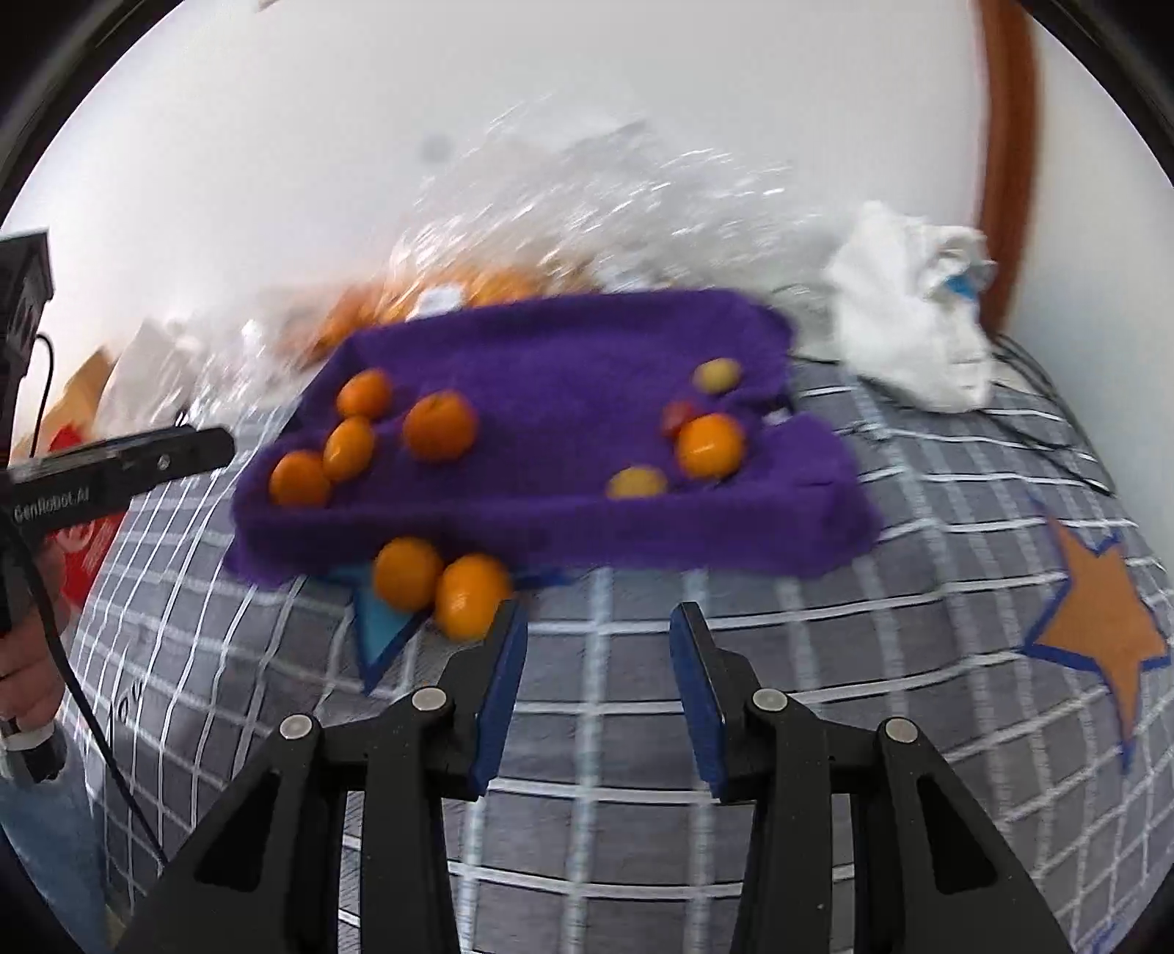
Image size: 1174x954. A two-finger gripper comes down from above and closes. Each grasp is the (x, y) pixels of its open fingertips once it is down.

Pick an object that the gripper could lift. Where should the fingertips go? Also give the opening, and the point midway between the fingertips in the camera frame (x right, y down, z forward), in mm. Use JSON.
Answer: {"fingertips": [[392, 456], [503, 432]], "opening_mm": 71, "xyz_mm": [-90, -32, 256]}

